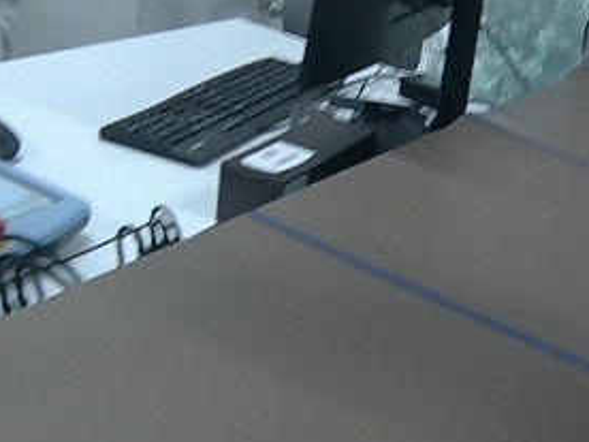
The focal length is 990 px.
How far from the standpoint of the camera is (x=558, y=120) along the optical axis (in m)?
1.233

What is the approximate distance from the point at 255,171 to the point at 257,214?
0.181 metres

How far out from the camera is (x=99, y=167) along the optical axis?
3.960ft

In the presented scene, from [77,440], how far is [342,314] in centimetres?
23.1

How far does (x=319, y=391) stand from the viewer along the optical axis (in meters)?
0.659

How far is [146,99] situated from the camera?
143.4 cm

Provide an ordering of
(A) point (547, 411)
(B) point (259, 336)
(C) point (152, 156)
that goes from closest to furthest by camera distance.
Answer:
(A) point (547, 411) → (B) point (259, 336) → (C) point (152, 156)

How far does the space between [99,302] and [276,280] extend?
0.446 ft

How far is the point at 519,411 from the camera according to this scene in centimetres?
65.7

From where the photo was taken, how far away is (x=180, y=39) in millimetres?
1711

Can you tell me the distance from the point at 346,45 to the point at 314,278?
0.434 m

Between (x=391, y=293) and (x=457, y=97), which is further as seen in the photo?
(x=457, y=97)

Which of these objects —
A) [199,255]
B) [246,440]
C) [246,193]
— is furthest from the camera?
[246,193]

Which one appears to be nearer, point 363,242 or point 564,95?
point 363,242

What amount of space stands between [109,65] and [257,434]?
1038 mm

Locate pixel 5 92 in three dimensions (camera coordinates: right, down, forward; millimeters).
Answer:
(-383, -171, 1390)

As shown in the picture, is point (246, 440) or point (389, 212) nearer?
point (246, 440)

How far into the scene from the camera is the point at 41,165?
119.7cm

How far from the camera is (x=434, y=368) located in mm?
697

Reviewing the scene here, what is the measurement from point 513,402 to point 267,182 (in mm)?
461

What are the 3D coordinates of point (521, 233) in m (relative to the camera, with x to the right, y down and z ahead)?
(0.214, 0.012, 0.917)

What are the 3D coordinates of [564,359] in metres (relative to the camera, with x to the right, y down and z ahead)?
(0.201, 0.104, 0.721)

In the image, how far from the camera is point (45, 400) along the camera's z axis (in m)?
0.628
